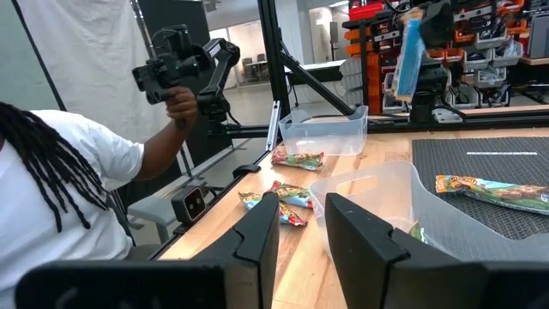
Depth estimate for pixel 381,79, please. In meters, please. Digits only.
2.285
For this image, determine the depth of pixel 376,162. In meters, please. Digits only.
0.554
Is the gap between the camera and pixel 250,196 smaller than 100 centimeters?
yes
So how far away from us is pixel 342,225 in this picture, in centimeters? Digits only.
8.5
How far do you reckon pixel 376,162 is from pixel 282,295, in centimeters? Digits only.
35.5
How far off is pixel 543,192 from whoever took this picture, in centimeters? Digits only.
35.0
